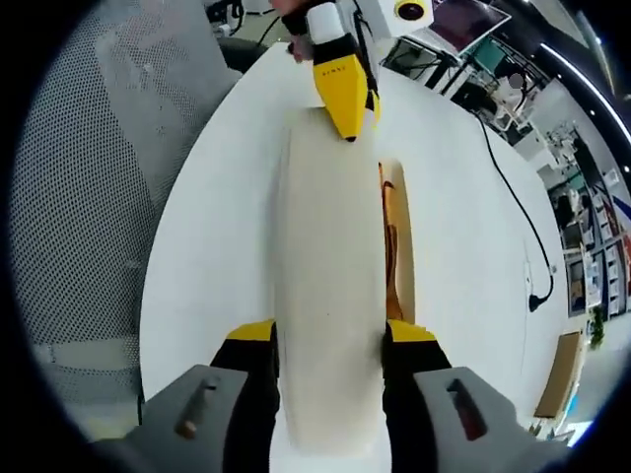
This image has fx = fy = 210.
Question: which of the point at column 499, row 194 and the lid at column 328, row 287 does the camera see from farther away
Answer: The point at column 499, row 194

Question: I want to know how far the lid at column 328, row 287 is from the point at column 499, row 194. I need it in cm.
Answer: 43.4 centimeters

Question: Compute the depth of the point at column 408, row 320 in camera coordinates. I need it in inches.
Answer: 6.2 inches

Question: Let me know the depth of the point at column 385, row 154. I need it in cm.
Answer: 25.0 centimeters

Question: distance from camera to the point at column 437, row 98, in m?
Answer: 0.395 meters

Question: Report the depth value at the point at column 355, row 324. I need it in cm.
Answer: 9.4 centimeters

